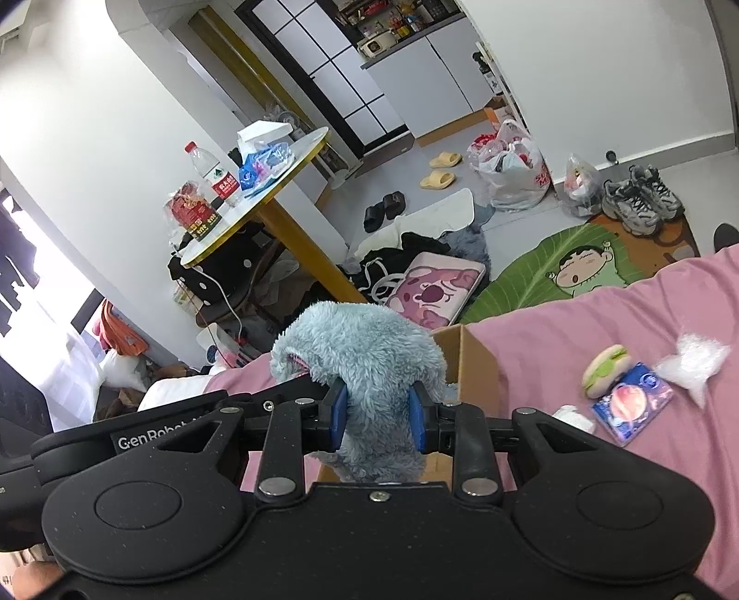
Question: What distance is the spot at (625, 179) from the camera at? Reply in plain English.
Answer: The depth is 0.87 m.

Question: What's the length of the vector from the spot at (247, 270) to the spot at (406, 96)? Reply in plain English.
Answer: 1.66 m or so.

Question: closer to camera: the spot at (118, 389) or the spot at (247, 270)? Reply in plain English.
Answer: the spot at (247, 270)

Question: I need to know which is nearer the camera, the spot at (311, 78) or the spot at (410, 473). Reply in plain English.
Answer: The spot at (410, 473) is closest.

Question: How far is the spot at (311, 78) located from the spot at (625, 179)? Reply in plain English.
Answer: 2.64 m or so.

